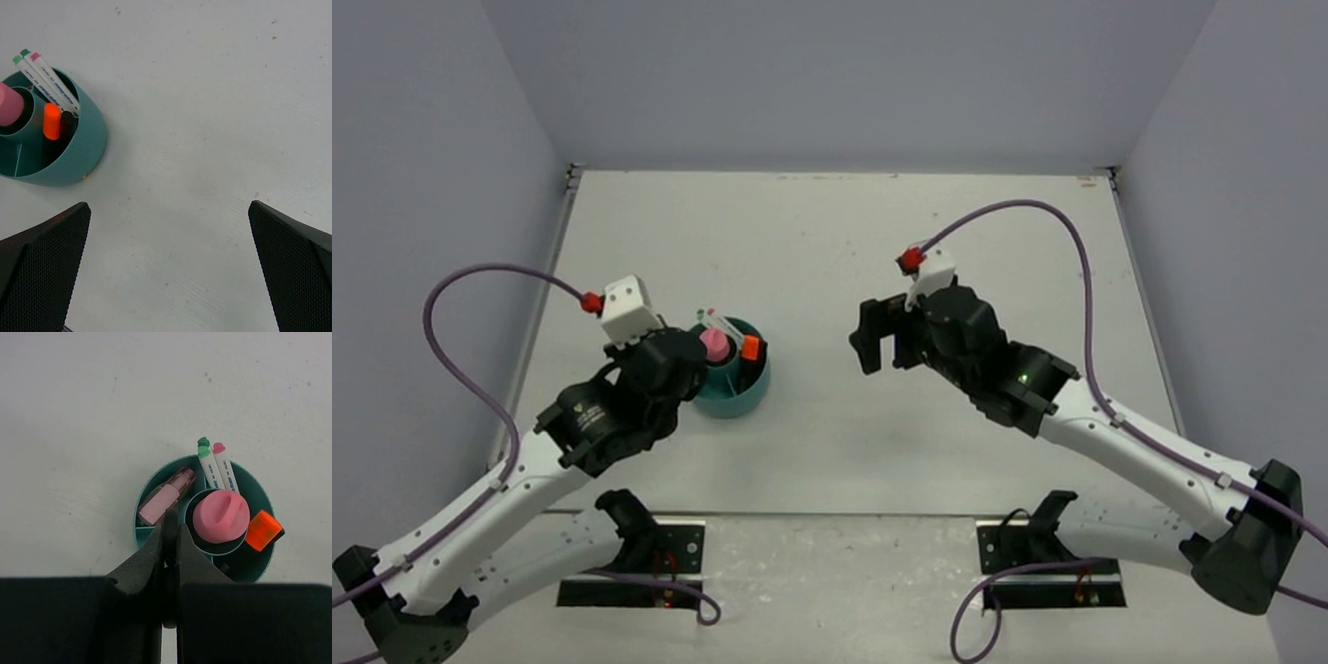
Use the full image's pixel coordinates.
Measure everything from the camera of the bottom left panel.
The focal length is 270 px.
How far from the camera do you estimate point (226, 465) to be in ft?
0.900

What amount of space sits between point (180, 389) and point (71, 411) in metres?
0.161

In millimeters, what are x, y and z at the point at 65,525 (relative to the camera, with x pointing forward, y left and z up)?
(338, 123, -34)

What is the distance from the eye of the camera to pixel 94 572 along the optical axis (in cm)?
33.1

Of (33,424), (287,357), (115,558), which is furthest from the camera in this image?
(287,357)

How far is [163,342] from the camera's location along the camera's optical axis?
1.384ft

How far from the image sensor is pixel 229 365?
1.414 ft

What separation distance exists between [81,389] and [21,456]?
12.2 centimetres

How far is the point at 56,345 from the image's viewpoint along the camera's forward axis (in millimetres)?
394

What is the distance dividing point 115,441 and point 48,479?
3.94 inches

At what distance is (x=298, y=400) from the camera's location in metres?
0.436

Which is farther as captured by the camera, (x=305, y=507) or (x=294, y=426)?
(x=294, y=426)

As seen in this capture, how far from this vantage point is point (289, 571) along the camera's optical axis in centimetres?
36.4

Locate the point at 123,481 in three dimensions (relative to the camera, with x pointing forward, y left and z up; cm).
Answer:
(36.2, 5.5, 2.2)

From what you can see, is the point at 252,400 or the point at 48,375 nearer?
the point at 48,375

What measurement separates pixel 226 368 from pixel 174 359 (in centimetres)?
8.6

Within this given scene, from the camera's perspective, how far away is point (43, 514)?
0.338m
